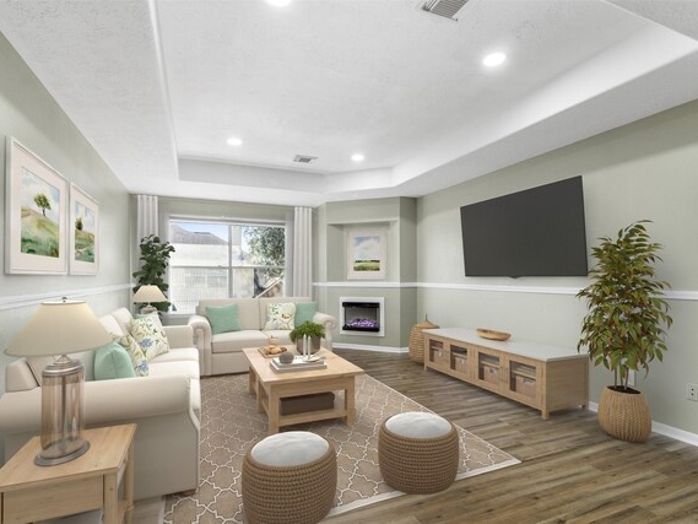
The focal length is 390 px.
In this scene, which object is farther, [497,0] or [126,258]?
[126,258]

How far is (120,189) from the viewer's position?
5.28m

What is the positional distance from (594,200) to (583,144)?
56cm

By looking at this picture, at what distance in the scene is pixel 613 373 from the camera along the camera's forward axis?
329cm

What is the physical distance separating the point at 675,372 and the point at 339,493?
267cm

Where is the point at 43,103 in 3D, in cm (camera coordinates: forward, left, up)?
(250, 193, 100)

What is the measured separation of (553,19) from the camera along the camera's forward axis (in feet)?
7.72

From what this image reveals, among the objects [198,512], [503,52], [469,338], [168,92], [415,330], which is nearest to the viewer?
[198,512]

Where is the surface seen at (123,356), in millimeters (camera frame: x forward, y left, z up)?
(2337, 1340, -562)

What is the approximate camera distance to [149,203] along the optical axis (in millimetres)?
6014

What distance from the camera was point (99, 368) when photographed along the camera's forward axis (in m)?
2.29

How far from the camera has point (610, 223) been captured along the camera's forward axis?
3383mm

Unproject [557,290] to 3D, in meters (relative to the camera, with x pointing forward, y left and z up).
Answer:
(3.82, -2.10, -0.28)

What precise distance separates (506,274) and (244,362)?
11.0 ft

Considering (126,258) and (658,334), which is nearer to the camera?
(658,334)

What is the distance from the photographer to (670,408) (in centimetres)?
290

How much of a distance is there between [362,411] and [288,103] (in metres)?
2.89

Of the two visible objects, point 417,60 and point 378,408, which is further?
point 378,408

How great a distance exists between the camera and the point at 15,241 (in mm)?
2083

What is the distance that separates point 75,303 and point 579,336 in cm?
389

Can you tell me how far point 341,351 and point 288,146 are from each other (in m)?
3.20

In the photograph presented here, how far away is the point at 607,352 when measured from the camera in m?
2.91

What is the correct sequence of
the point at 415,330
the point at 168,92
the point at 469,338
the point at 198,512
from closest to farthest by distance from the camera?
the point at 198,512 → the point at 168,92 → the point at 469,338 → the point at 415,330
